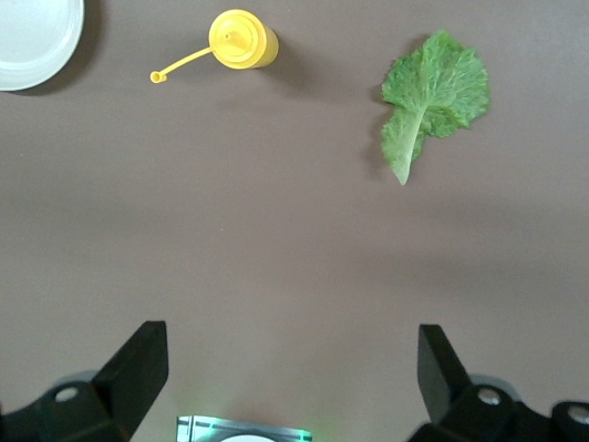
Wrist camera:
- Would pushing the yellow squeeze bottle near (243, 39) toward the green lettuce leaf send it rightward in this image?
- Yes
- To keep clear of the green lettuce leaf, which way should the gripper head, left or right, from the camera's view?
- Left
